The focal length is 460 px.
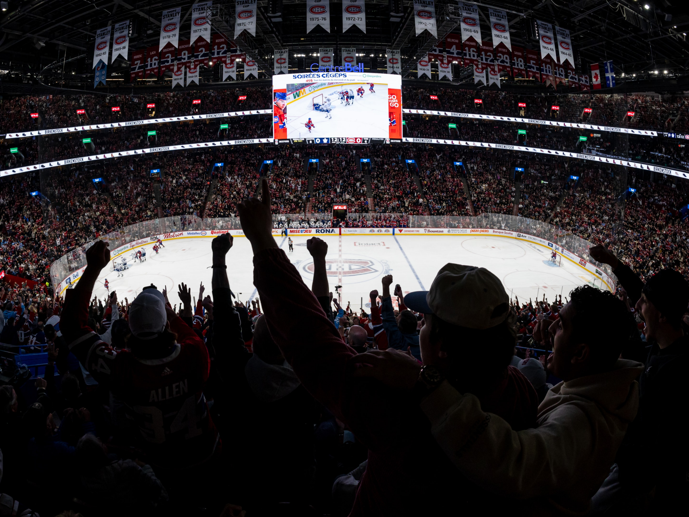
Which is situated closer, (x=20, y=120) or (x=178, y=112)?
(x=20, y=120)

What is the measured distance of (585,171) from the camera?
38827 millimetres

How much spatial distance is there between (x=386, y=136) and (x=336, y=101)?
4692mm

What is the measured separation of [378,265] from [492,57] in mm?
15226

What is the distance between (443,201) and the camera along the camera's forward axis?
39.2 meters

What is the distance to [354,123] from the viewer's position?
35.2 m

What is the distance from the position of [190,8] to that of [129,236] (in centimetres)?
1499

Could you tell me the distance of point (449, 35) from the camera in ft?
103

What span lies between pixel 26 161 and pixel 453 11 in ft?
96.9

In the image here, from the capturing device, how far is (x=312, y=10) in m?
21.5

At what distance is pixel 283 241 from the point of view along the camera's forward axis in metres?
33.8

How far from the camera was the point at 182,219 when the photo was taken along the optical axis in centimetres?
3439

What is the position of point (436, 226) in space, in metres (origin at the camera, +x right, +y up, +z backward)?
(7.15, 2.48, -35.71)

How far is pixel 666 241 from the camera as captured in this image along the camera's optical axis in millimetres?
26525

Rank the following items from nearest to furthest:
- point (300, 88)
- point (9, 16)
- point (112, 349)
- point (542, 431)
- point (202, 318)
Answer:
point (542, 431) → point (112, 349) → point (202, 318) → point (9, 16) → point (300, 88)

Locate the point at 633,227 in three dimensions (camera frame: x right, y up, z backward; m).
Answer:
(18.75, 2.05, -30.14)

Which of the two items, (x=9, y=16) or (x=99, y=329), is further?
(x=9, y=16)

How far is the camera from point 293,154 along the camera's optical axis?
43.8m

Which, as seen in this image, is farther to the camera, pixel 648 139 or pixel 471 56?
pixel 648 139

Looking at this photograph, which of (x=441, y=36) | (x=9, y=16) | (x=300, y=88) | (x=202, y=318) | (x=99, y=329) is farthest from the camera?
(x=300, y=88)

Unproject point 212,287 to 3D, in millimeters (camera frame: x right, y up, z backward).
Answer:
(-819, -183, -2854)

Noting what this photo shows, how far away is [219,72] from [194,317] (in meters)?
39.6

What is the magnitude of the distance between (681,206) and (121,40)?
3476cm
